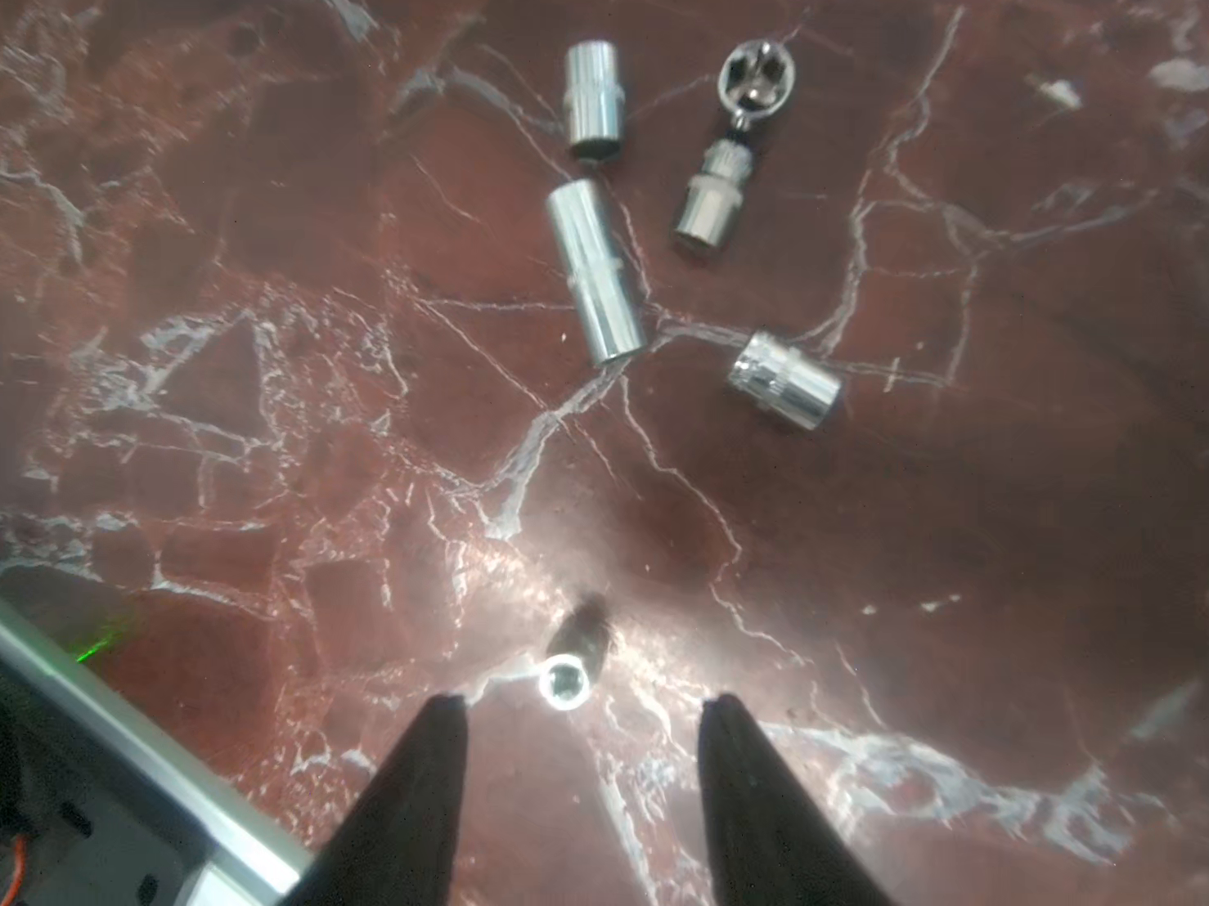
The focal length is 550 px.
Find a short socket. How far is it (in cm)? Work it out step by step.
Location: (791, 386)
Edge pixels: (742, 352), (828, 412)
Size in pixels = √((828 - 742)² + (412 - 352)²) = 105 px
Real size ≈ 2.6 cm
Depth = focal length · real size / size in pixels = 550 · 2.6 / 105 = 13.6 cm
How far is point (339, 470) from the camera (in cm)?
18.5
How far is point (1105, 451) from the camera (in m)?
0.143
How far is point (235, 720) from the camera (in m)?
0.193
